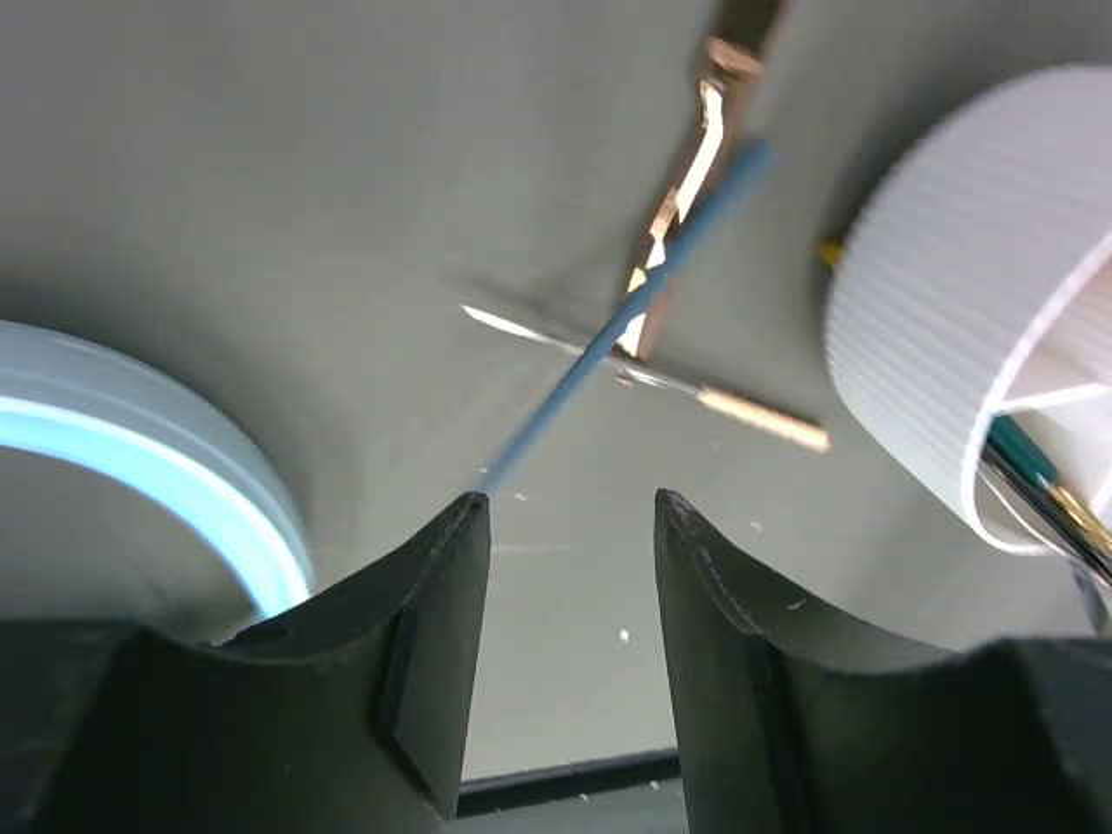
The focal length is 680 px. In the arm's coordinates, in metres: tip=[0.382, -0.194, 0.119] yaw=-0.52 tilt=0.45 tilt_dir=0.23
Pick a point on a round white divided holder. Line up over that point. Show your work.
Round white divided holder: pixel (970, 303)
Going straight down, the gripper lands at: (472, 325)
Gap right in the picture ≈ 0.124 m
Gap up in the picture ≈ 0.021 m
Picture right, in the arm's axes = (cos(yaw), sin(yaw)) = (cos(-0.52), sin(-0.52)) = (0.868, -0.497)
Picture up, in the arm's axes = (-sin(yaw), cos(yaw)) = (0.497, 0.868)
Move = gap right · picture right + gap up · picture up = 0.124 · (0.868, -0.497) + 0.021 · (0.497, 0.868) = (0.118, -0.043) m
Goal = tip + move = (0.382, -0.194) + (0.118, -0.043) = (0.500, -0.237) m
Length of the move = √(0.118² + (-0.043)²) = 0.126 m
Already lined up (within 0.02 m)? 0.126 ≥ 0.02, so no
